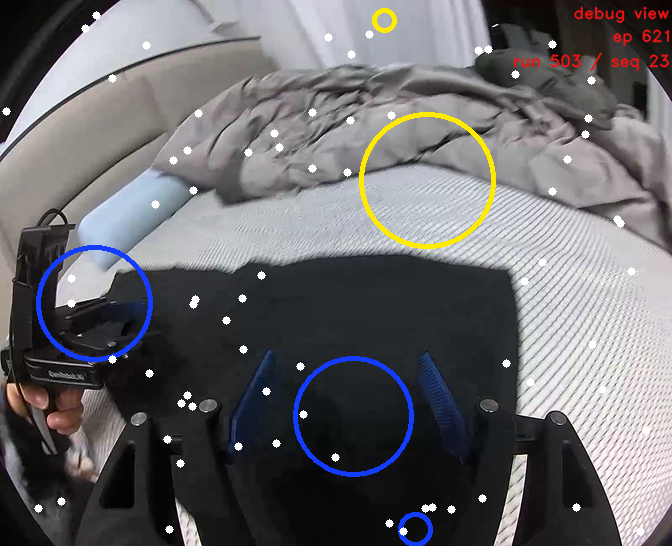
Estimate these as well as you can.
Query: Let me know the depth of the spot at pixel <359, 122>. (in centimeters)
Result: Approximately 45.5 cm.
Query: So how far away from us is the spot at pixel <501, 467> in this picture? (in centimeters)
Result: Approximately 4.4 cm.
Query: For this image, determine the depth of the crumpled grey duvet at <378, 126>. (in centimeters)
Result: Approximately 42.6 cm.
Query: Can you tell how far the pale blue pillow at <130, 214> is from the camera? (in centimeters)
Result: Approximately 50.0 cm.
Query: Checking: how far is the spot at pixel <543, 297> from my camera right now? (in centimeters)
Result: Approximately 18.2 cm.
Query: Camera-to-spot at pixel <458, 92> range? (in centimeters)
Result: Approximately 37.6 cm.
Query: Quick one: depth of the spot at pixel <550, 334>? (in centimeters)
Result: Approximately 15.5 cm.
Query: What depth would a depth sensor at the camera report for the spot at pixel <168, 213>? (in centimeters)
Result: Approximately 57.4 cm.
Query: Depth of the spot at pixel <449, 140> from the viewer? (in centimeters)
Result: Approximately 39.7 cm.
